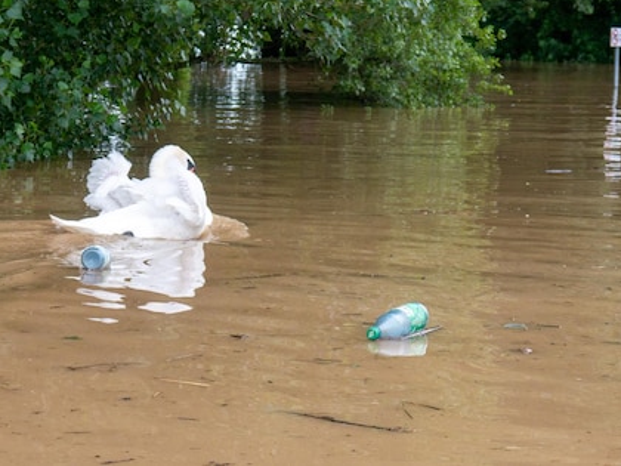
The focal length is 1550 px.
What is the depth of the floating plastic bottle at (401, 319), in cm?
638.3
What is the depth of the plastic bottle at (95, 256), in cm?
781.2
